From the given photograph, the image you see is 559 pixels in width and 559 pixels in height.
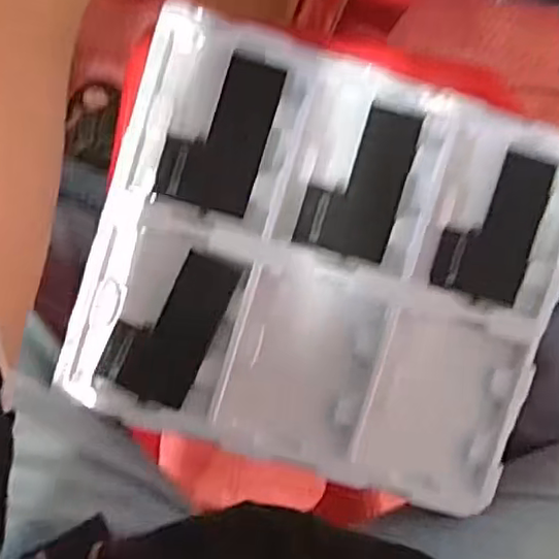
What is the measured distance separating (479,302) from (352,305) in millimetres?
92

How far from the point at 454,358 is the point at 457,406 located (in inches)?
1.42

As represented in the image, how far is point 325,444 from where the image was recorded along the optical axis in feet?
1.52

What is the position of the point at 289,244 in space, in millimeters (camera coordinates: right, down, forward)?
(7, -24, 447)

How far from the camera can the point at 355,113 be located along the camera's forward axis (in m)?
0.44

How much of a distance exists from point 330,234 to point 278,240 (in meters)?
0.04

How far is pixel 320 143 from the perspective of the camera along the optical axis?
442mm

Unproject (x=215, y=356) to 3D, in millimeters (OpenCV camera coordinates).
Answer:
(-45, 53, 452)

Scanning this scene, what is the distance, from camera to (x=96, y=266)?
0.44 m

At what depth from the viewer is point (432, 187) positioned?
450mm

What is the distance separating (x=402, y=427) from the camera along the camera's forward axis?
46.5cm

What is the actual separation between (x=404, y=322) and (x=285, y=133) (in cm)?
15.6

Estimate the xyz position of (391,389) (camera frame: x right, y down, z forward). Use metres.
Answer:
(0.080, 0.078, 0.462)

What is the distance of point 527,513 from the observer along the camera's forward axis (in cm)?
50.0

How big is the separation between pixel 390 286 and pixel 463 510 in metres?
0.17

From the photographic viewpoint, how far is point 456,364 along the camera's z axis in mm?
464

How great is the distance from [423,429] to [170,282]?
0.686 feet

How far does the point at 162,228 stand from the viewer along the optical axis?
438 mm
